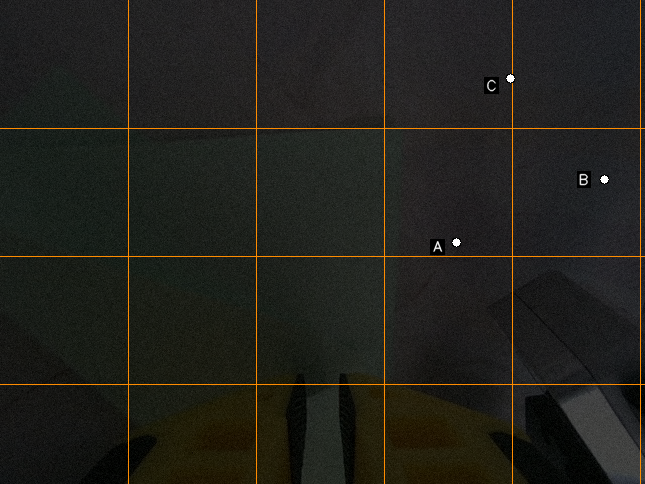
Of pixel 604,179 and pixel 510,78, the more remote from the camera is pixel 604,179.
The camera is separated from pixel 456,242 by 12.9 centimeters.
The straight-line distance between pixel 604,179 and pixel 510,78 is 14.8 centimeters.
